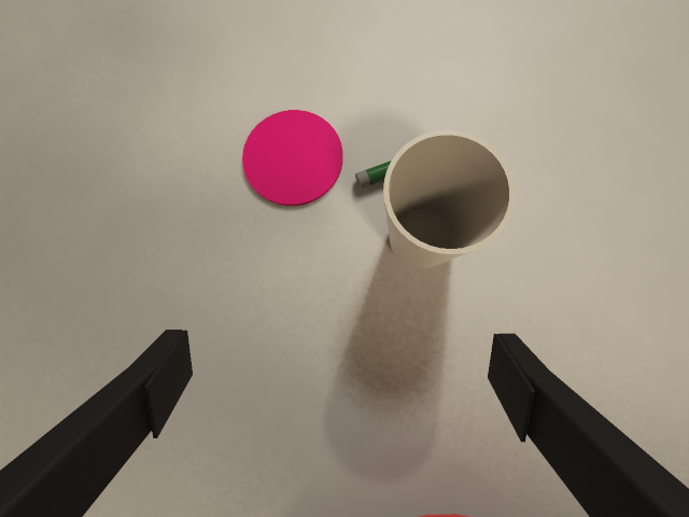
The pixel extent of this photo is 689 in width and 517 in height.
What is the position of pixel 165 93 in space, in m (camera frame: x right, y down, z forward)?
(-0.159, -0.147, 0.384)

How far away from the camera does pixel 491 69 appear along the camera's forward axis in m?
0.379

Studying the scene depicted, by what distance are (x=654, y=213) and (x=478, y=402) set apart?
0.209 meters

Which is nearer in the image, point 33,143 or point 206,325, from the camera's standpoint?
point 206,325

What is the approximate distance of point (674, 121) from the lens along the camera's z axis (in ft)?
1.195

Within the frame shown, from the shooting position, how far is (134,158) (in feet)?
1.224

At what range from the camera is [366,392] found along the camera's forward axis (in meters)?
0.330

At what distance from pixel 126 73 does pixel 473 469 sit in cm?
43.8

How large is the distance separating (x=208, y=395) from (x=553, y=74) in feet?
1.287

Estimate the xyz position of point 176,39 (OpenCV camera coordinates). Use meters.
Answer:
(-0.153, -0.199, 0.395)

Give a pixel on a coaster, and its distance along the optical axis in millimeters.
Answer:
(293,157), 364 millimeters

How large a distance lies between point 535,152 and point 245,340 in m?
0.283

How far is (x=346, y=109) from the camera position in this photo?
14.80 inches

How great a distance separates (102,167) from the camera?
0.373 meters

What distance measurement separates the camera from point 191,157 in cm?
37.2

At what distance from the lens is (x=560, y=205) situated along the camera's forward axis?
0.353 metres

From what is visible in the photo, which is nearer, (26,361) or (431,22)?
(26,361)

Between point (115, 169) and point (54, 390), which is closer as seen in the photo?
point (54, 390)
